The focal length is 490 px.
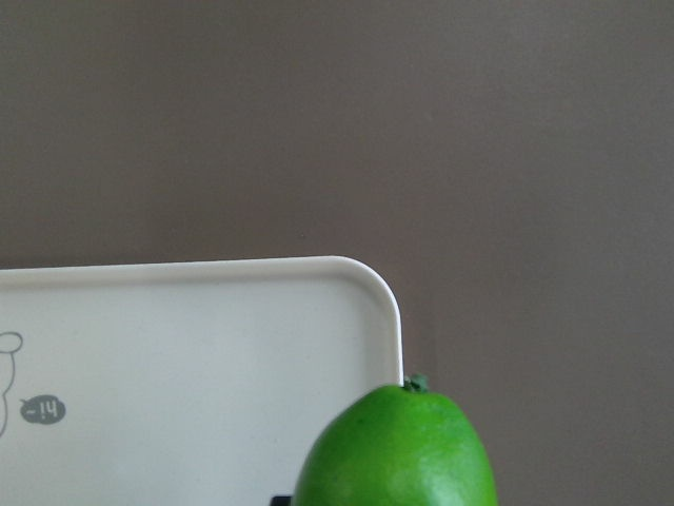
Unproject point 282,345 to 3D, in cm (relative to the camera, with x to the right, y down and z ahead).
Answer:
(-3.0, 5.0, 25.9)

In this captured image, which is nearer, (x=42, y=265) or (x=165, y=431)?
(x=165, y=431)

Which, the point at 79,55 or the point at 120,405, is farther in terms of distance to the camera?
the point at 79,55

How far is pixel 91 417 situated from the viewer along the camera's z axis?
270mm

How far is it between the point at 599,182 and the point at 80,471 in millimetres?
317

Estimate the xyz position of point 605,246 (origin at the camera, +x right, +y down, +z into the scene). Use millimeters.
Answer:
(134, -3, 244)

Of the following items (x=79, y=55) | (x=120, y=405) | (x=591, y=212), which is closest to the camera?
(x=591, y=212)

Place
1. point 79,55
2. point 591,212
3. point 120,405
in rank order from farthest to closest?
1. point 79,55
2. point 120,405
3. point 591,212

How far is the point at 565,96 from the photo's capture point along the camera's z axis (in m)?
0.254

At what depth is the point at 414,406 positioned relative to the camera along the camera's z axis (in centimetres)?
12.8

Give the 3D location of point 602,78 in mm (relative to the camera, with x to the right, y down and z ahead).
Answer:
(137, -90, 252)

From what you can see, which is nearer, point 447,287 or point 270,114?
point 447,287

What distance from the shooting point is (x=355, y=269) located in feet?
0.822

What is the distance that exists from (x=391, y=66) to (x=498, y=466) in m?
0.215

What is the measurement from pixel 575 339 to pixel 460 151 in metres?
0.112

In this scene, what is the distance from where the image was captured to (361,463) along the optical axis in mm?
116

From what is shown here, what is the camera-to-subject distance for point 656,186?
244 millimetres

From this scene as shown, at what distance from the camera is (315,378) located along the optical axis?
0.255m

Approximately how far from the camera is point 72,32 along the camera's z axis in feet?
0.977

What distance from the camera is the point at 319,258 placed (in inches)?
10.01

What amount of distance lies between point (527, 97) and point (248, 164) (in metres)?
0.155

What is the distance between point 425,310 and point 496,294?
37 mm

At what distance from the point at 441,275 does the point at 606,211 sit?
0.289 ft
